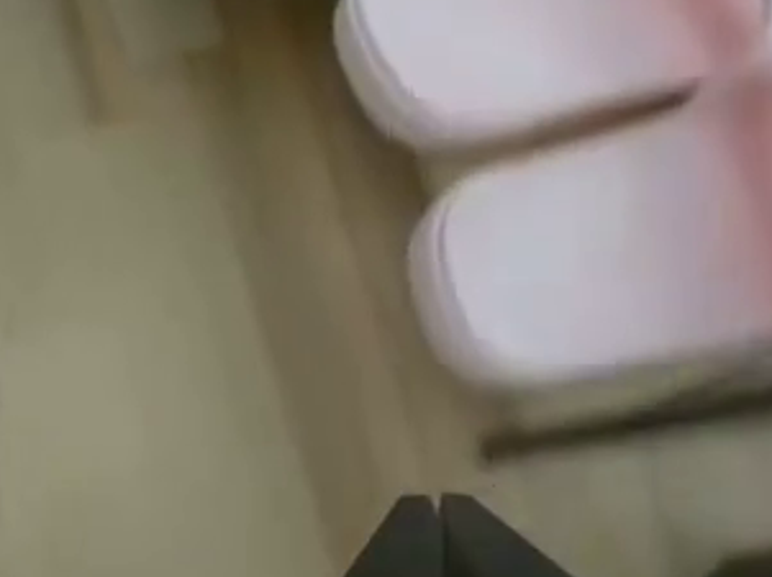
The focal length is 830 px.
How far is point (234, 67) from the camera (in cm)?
35.1
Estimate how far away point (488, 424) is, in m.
0.353
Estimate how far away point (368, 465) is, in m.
0.337
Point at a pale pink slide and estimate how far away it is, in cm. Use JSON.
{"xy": [724, 229], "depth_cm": 31.0}
